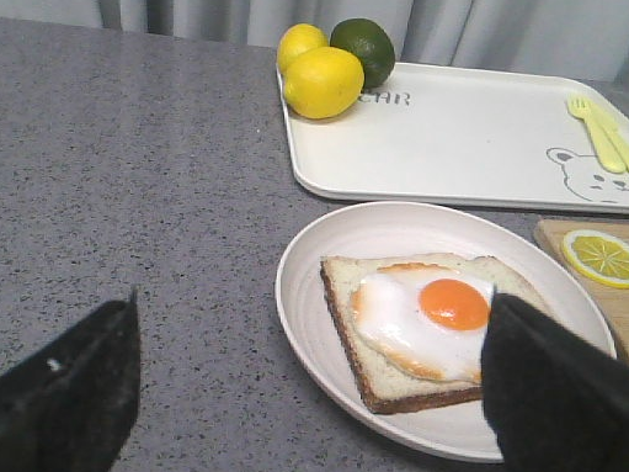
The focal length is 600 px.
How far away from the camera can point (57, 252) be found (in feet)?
1.255

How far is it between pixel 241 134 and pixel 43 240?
7.88 inches

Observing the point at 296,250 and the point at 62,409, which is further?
the point at 296,250

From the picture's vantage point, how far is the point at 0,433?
68 millimetres

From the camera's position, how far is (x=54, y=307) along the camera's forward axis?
34.7 centimetres

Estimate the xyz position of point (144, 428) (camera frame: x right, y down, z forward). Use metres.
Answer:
(-0.082, 0.092, 0.298)

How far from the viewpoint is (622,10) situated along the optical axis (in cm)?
73.8

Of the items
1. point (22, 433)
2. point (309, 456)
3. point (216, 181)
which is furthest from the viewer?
point (216, 181)

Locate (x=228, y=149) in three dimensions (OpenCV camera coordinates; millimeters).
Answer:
(-73, -73, 507)

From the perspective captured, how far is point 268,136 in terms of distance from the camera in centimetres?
53.3

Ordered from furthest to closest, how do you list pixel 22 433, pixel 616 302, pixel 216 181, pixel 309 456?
pixel 216 181
pixel 616 302
pixel 309 456
pixel 22 433

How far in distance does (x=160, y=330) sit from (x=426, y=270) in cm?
16.5

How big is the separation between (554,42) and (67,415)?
829mm

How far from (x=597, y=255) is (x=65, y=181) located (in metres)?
0.387

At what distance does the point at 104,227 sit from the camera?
1.334 feet

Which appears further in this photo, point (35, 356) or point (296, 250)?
point (296, 250)

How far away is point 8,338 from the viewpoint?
32.7cm

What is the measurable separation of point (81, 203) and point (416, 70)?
420 mm

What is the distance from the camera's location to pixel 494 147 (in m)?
0.579

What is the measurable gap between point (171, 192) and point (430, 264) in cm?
19.6

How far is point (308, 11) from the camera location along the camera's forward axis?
0.711m

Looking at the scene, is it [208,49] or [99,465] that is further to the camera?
[208,49]

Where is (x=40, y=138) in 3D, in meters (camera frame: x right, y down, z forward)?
(-0.219, -0.078, 0.477)
